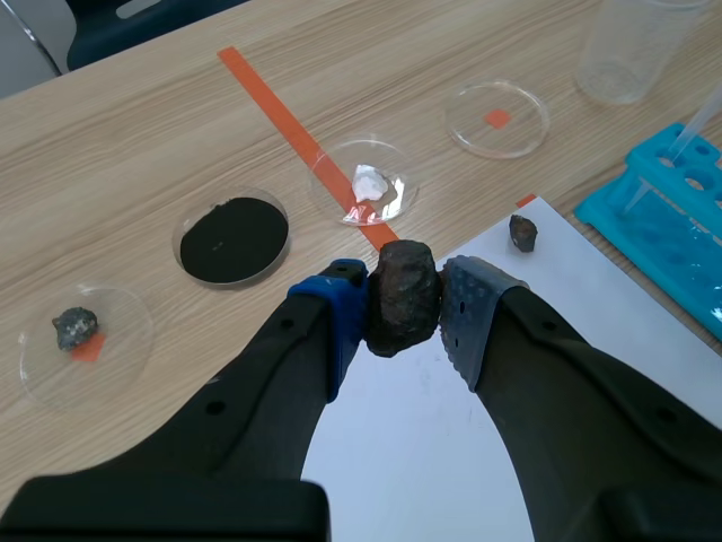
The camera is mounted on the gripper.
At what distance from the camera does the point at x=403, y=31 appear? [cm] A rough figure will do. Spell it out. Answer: Forty-six centimetres.
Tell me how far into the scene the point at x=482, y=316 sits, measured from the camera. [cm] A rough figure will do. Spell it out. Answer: Twelve centimetres.
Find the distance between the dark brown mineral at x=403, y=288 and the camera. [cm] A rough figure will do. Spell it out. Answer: Fourteen centimetres.
